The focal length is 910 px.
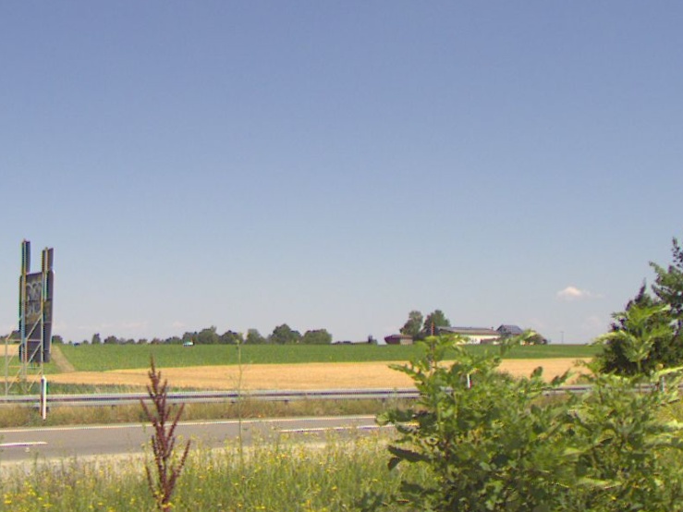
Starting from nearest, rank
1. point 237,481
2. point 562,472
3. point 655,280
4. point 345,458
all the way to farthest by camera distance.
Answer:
point 562,472, point 345,458, point 237,481, point 655,280

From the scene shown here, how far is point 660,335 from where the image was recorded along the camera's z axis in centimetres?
4641

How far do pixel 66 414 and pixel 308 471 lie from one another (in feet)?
65.1

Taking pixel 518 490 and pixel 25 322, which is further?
pixel 25 322

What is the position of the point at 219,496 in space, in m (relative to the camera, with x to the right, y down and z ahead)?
(-0.55, 1.04, 4.01)

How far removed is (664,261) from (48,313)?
3517 centimetres

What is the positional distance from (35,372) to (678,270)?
33.7 meters

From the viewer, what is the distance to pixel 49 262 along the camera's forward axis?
24653 millimetres

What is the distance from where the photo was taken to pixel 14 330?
25757 mm

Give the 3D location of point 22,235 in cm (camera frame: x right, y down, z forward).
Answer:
(-939, -65, 2579)

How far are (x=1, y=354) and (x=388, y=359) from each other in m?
24.4

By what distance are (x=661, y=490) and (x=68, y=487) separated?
2.33 m

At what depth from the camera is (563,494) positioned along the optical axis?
3.33 metres

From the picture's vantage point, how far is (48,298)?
24.5 metres

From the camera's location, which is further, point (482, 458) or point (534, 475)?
point (534, 475)

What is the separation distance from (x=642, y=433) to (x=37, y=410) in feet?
69.8

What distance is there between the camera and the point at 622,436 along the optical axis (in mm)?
3399

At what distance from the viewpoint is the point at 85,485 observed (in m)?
3.94

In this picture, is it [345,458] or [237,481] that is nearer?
[345,458]

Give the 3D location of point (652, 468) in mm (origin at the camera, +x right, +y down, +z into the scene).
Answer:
(1053, 724, 3457)

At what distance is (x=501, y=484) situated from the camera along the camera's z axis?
115 inches

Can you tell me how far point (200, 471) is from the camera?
4102 mm

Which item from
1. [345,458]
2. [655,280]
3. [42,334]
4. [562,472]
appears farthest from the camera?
[655,280]
